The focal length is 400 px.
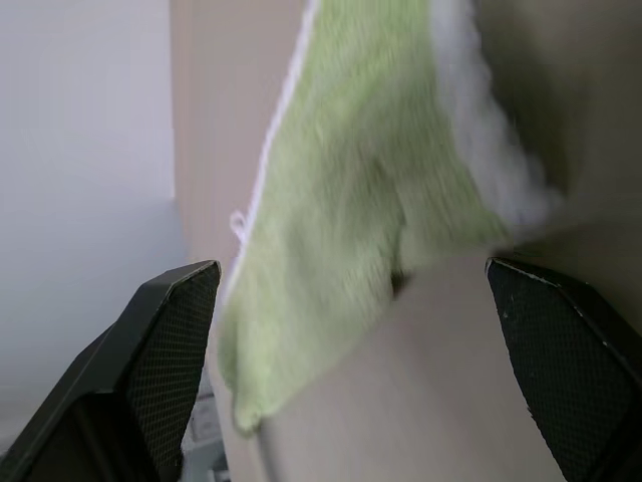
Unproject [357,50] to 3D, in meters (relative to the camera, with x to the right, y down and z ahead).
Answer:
(0.011, -0.048, 0.100)

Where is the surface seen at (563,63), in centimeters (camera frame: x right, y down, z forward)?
(4.4, -3.1, 7.0)

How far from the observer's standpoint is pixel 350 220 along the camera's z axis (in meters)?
0.113

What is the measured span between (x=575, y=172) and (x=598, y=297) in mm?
23

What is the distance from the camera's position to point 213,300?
0.098 m

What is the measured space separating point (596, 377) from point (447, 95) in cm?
5.6

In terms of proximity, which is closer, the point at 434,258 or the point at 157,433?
the point at 157,433

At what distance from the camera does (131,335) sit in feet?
0.203

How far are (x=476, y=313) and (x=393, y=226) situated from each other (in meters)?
0.028

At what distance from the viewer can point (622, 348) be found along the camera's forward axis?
0.198 ft

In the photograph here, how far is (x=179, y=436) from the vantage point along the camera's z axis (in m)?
0.073

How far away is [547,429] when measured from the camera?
0.075 metres

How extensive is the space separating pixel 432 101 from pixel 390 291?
51 millimetres

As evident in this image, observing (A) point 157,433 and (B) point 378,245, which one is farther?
(B) point 378,245

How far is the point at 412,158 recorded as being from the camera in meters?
0.089

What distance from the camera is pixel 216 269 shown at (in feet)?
0.328

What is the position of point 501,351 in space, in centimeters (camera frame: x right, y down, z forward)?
(4.3, 2.6, 9.1)

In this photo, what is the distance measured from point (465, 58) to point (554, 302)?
4.8cm

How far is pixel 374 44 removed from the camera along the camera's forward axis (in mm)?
95

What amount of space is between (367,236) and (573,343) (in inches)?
2.12

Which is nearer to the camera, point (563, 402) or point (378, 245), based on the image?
point (563, 402)
